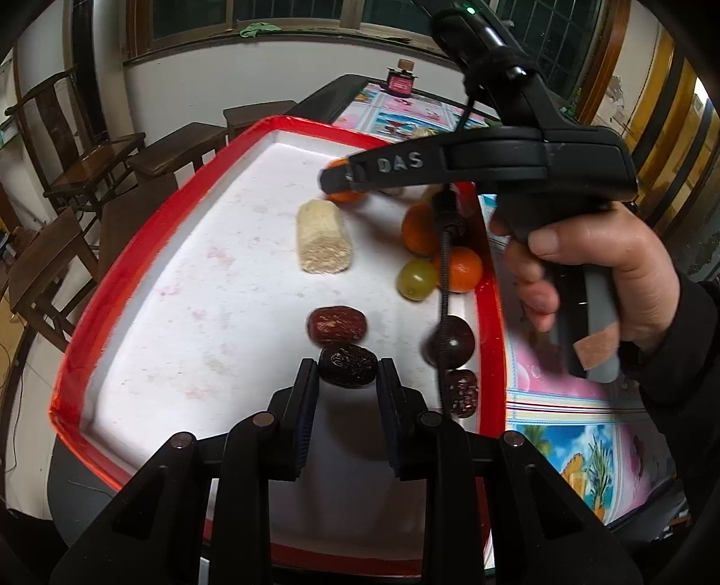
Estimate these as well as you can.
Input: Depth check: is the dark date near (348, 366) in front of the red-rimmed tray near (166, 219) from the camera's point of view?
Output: Yes.
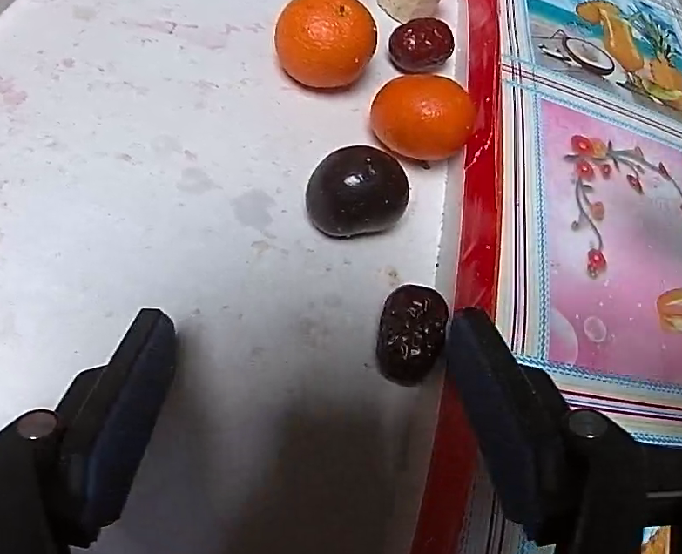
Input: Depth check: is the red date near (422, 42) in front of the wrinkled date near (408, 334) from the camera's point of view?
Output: No.
